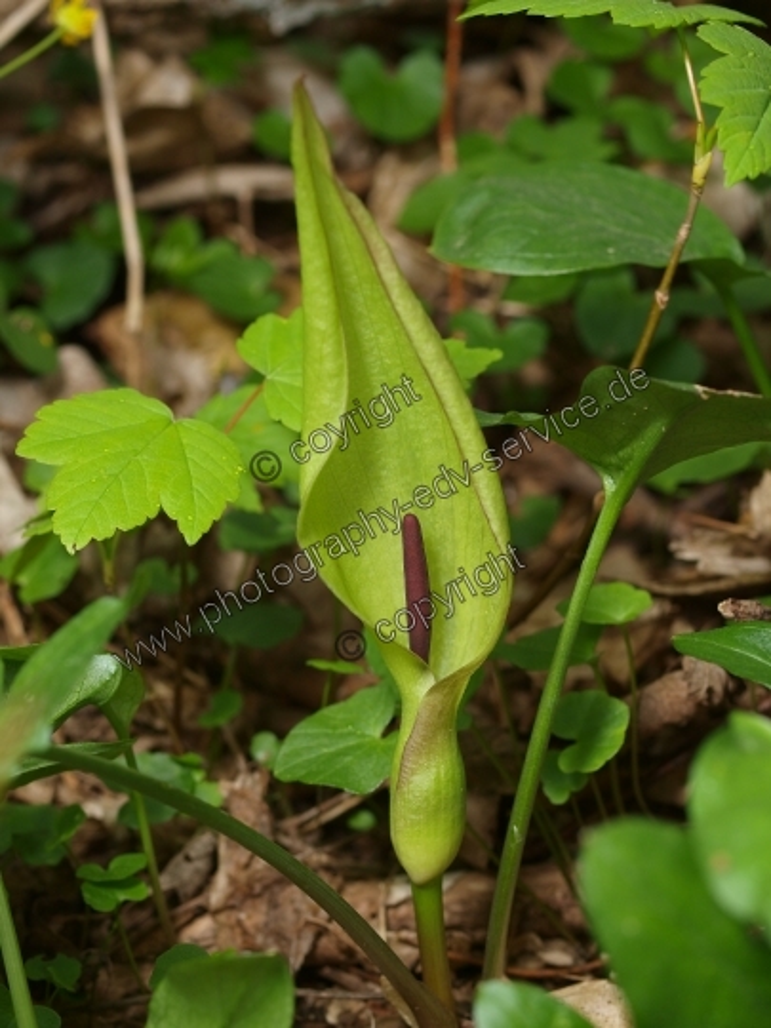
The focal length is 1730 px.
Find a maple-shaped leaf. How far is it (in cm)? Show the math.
Position in the image: (130, 465)
Endpoints: (18, 450), (237, 482)
Apparent span = √((237 − 18)² + (482 − 450)²) = 221 px
Real span ≈ 5.0 cm
Depth = focal length × real span ÷ apparent span = 1730 × 5.0 ÷ 221 = 39.1 cm
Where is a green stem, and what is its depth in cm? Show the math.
Position in the image: (545, 731)
Endpoints: (484, 975), (629, 476)
Apparent span = √((629 − 484)² + (975 − 476)²) = 520 px
Real span ≈ 11.0 cm
Depth = focal length × real span ÷ apparent span = 1730 × 11.0 ÷ 520 = 36.6 cm
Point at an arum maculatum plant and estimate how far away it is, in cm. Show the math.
Position in the image: (400, 513)
Endpoints: (301, 86), (446, 1000)
Apparent span = √((446 − 301)² + (1000 − 86)²) = 925 px
Real span ≈ 19.4 cm
Depth = focal length × real span ÷ apparent span = 1730 × 19.4 ÷ 925 = 36.3 cm
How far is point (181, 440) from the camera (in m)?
0.40
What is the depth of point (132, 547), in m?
0.54
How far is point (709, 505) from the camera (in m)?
0.56
